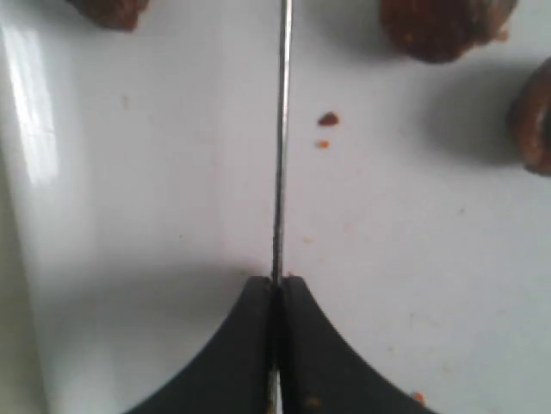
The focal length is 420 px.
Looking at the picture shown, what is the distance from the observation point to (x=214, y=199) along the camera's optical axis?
126 mm

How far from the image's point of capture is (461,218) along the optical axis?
0.388 ft

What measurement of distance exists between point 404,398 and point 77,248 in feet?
0.35

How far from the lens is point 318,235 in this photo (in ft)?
0.41

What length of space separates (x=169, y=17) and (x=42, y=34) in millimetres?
36

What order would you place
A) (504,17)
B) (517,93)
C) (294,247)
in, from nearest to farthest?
(504,17) < (517,93) < (294,247)

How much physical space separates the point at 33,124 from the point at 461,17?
11.3 centimetres

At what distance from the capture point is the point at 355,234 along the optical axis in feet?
0.41

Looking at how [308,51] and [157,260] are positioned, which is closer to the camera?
[308,51]

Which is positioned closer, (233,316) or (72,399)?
(233,316)

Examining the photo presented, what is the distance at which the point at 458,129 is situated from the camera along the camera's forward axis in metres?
0.11

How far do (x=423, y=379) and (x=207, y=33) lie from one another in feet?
0.40

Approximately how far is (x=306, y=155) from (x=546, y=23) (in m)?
0.07

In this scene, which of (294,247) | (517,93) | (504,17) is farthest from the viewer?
(294,247)

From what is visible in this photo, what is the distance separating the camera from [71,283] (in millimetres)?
136

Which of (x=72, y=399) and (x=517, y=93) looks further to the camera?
(x=72, y=399)

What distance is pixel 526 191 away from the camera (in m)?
0.11

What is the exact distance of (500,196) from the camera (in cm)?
11.5

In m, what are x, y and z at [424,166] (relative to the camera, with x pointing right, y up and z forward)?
(0.041, 0.007, 0.115)

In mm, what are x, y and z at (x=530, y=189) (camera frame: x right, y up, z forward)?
(68, 0, 114)

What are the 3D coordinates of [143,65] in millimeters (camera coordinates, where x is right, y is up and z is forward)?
(-36, 34, 117)

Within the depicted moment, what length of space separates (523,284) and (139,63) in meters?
0.12

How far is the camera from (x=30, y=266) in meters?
0.13
